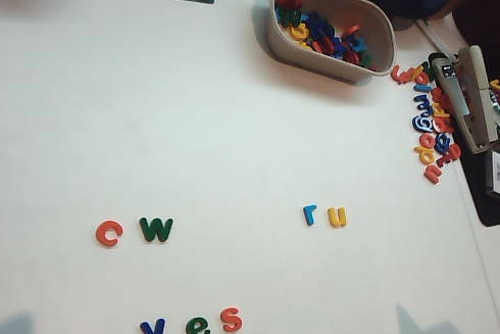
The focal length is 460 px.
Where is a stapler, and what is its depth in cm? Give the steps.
Location: (479, 118)
Edges: (456, 61), (484, 151)
Size in the image = √((484 - 456)² + (151 - 61)²) = 94 px
Physical size ≈ 14.5 cm
Depth = focal length × physical size / size in the image = 460 × 14.5 / 94 = 71.0 cm
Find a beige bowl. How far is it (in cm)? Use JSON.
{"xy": [345, 9], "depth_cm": 63.8}
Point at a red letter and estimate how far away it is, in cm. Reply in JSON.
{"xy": [231, 321], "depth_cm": 47.5}
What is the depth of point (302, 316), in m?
0.515
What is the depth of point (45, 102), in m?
0.454
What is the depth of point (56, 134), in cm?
45.1
